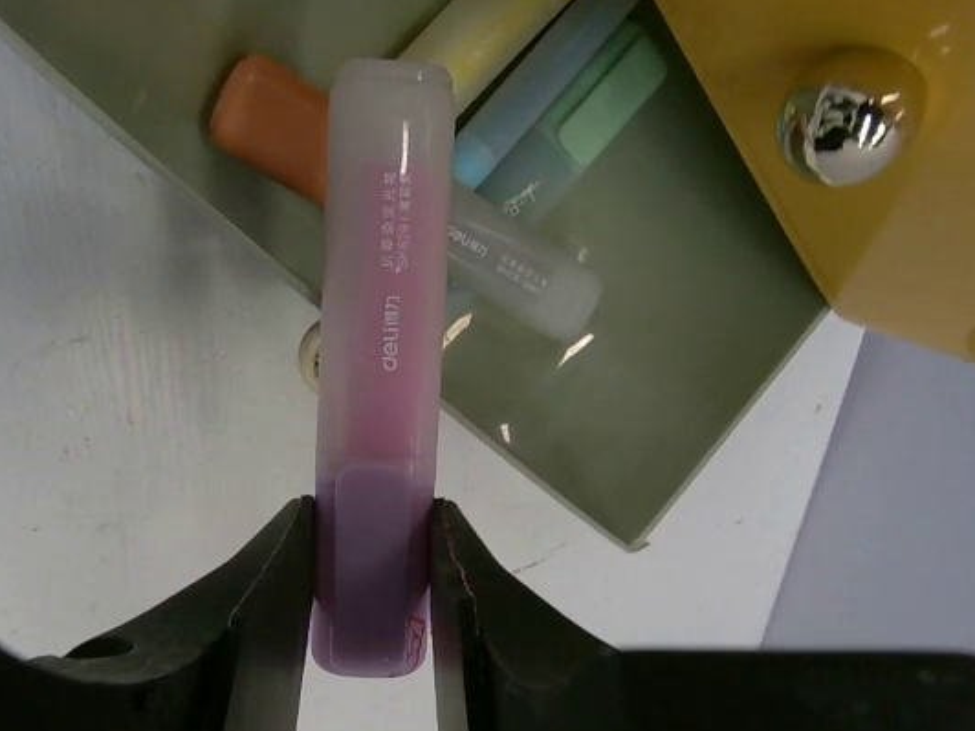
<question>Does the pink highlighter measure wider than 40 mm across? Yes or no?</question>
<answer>No</answer>
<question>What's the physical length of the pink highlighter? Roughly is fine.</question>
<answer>113 mm</answer>
